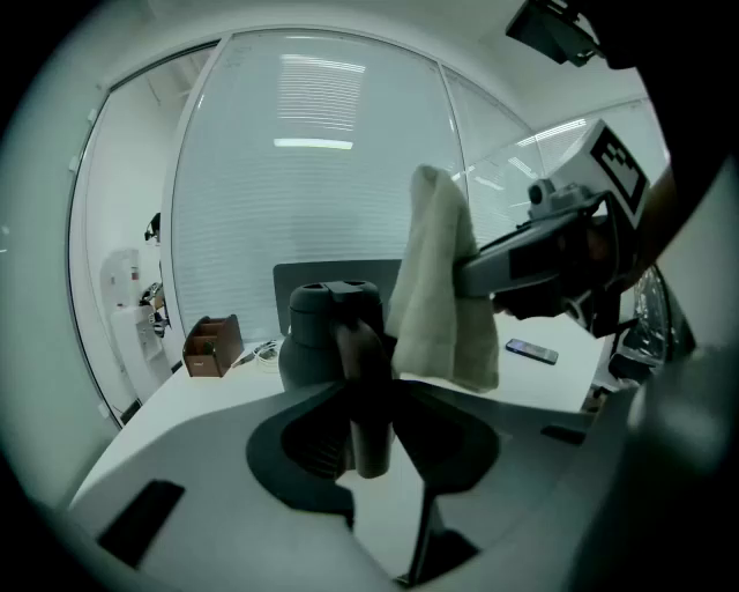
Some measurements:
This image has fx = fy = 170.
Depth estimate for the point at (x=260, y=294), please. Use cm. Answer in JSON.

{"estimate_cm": 52.2}

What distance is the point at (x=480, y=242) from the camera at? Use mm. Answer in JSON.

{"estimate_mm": 809}

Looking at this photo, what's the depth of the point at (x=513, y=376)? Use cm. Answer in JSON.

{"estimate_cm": 30.6}

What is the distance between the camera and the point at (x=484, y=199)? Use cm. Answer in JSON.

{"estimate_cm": 78.3}

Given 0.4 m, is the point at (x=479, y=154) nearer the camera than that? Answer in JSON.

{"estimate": false}

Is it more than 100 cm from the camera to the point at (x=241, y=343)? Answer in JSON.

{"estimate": false}

